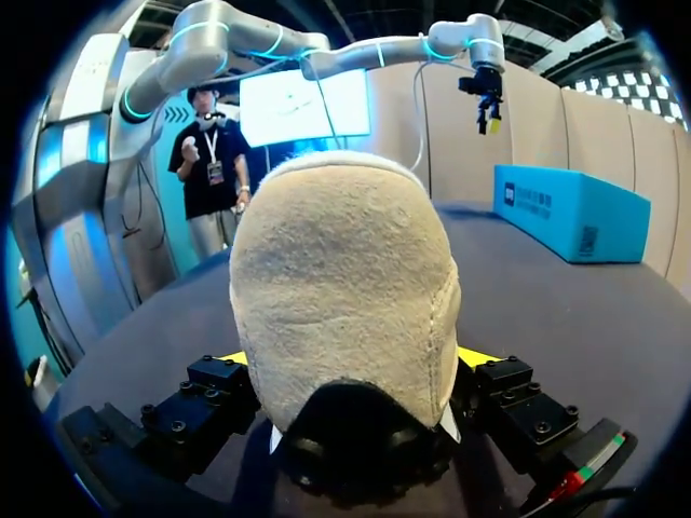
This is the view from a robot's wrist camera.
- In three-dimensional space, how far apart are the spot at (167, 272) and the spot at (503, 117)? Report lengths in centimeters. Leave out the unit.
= 322.3
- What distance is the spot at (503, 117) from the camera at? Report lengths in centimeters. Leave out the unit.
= 118.7
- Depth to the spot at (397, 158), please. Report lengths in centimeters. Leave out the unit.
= 172.6
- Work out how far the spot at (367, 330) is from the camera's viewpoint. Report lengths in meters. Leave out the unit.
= 0.052
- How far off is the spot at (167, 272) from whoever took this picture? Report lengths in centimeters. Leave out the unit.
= 162.8
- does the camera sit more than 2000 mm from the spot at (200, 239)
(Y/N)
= N
